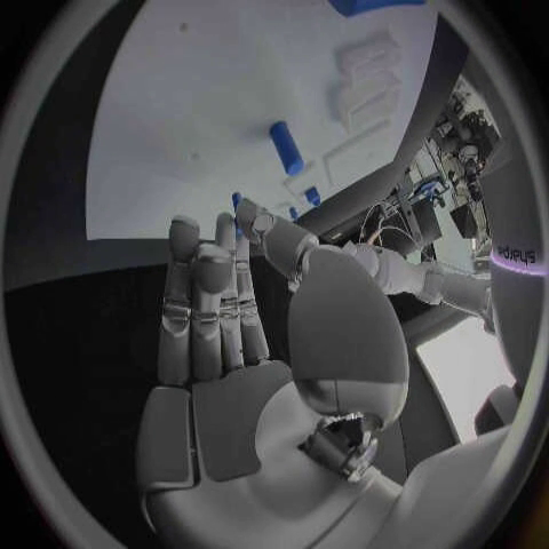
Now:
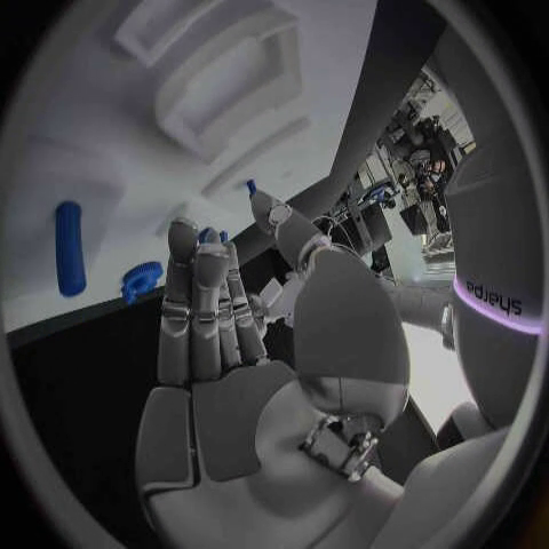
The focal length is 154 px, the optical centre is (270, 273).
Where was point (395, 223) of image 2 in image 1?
[445, 223]
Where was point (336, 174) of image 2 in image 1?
[397, 161]
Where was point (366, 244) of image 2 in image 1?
[416, 238]
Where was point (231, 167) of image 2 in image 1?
[346, 143]
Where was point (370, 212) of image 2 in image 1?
[420, 207]
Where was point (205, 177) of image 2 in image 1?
[332, 145]
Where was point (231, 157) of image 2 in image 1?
[349, 136]
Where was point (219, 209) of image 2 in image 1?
[326, 173]
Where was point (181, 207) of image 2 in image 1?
[311, 162]
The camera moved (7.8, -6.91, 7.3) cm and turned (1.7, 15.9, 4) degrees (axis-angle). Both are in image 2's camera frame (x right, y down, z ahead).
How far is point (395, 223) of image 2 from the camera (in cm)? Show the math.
Match in image 1: (445, 223)
Lens distortion: too large to triangulate
Estimated depth ≈ 267.1 cm
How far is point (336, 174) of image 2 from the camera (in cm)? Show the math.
Match in image 1: (397, 161)
Lens distortion: too large to triangulate
Estimated depth ≈ 26.5 cm
